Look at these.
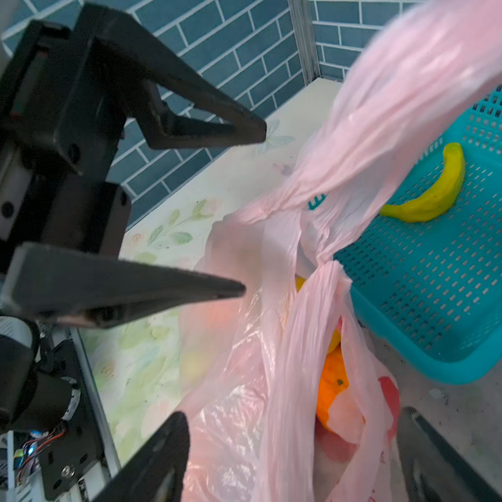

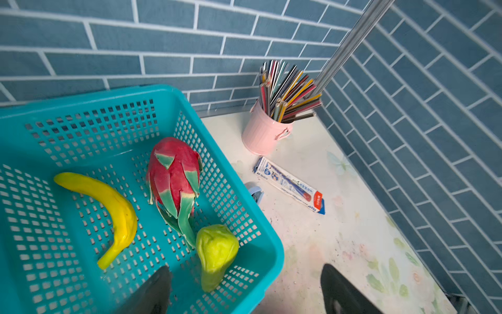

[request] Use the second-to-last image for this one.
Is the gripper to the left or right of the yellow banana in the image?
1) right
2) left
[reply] 2
